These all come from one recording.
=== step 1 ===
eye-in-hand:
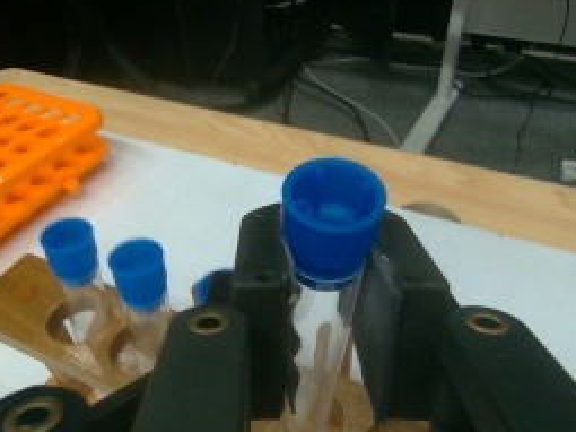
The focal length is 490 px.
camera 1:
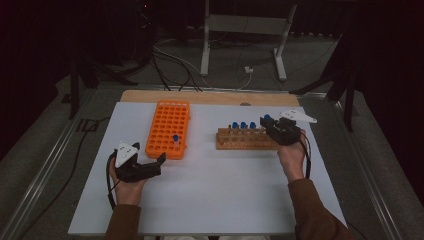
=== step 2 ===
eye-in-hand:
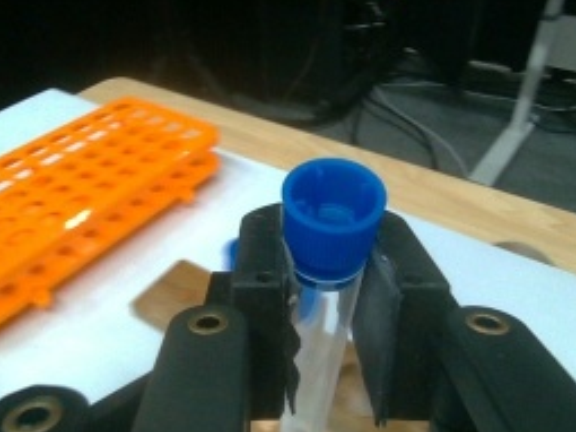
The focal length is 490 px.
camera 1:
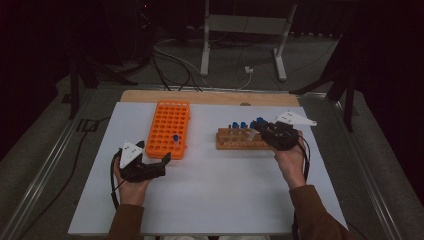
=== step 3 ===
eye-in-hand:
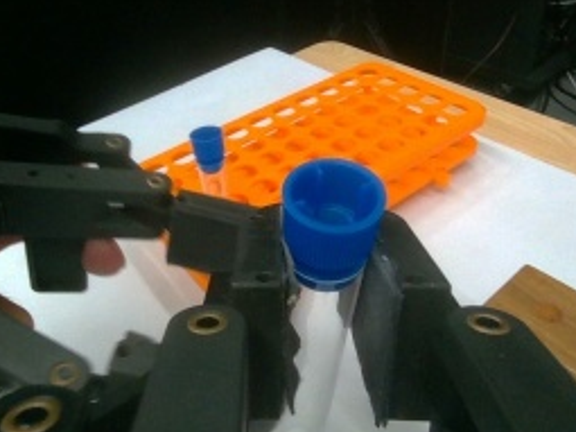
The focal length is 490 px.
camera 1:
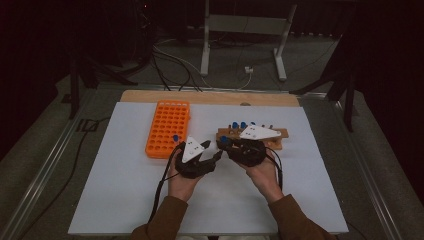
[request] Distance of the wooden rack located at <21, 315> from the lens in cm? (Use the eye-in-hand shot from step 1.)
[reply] 18 centimetres.
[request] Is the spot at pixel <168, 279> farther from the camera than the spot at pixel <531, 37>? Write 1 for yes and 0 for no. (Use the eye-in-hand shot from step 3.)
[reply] 0
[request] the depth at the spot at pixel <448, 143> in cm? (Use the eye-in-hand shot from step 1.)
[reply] 149 centimetres.
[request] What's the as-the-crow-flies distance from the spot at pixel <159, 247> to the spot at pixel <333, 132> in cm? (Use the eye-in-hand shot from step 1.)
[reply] 149 centimetres.
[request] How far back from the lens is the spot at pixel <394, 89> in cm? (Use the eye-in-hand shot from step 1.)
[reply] 180 centimetres.
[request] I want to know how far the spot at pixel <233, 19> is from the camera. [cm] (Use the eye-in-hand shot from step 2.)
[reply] 151 centimetres.
